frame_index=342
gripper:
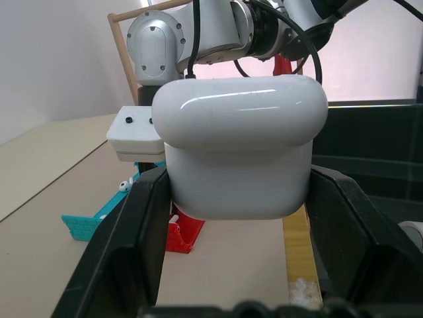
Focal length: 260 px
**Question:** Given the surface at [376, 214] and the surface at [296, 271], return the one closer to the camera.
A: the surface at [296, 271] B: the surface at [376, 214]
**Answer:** B

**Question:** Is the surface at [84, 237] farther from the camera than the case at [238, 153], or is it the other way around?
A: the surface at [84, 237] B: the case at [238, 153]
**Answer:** A

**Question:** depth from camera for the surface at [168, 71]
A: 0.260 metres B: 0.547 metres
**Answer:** A

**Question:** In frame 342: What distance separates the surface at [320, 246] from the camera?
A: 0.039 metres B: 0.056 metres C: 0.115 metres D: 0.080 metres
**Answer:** D

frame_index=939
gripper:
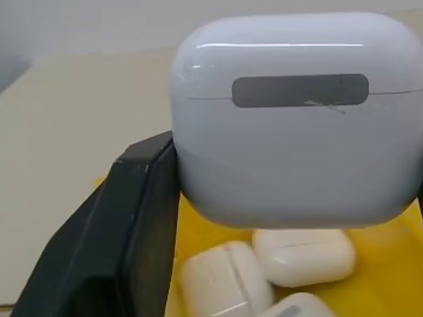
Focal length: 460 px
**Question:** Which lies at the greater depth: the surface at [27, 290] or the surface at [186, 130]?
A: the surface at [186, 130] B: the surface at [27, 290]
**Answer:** A

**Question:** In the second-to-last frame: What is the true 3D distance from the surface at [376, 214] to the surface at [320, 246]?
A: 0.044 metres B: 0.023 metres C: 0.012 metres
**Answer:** B

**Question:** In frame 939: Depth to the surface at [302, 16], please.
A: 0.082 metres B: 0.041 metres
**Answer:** A

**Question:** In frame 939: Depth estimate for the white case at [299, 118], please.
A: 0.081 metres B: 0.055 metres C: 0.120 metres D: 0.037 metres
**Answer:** A

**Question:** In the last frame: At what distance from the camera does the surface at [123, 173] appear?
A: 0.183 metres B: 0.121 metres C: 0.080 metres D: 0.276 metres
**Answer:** C

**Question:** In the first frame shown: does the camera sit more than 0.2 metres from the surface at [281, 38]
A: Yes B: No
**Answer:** A

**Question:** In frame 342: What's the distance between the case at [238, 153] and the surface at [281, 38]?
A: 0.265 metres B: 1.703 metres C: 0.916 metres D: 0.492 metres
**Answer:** A

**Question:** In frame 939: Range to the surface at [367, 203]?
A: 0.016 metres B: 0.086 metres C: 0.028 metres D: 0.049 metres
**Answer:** B

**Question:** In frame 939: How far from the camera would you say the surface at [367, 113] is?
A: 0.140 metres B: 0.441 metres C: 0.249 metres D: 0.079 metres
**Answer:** D

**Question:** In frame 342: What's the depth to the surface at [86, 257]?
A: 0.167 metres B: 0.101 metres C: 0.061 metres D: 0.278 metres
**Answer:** C

